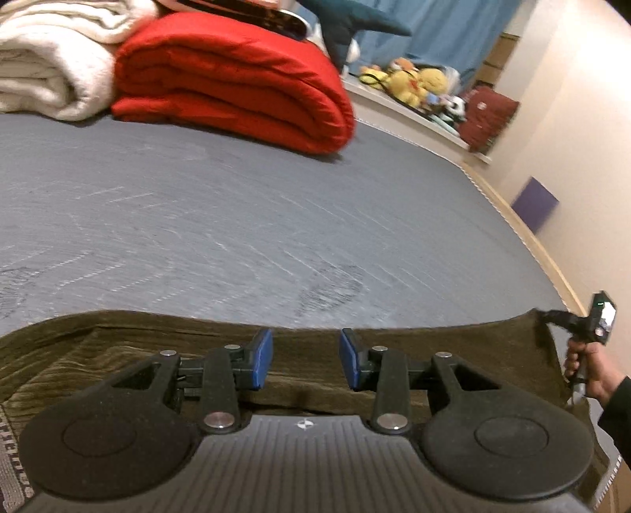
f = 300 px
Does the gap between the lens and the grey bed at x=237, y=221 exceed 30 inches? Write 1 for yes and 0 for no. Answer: 0
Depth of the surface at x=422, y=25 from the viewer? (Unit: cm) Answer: Around 131.0 centimetres.
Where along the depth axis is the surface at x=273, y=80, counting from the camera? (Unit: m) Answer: It's roughly 0.507 metres from the lens.
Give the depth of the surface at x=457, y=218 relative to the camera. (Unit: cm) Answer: Close to 77.6 centimetres.
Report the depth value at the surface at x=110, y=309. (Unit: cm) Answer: The camera is 24.5 centimetres from the surface at x=110, y=309.
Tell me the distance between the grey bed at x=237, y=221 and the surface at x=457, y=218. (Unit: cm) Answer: About 65.6 centimetres, straight-line.
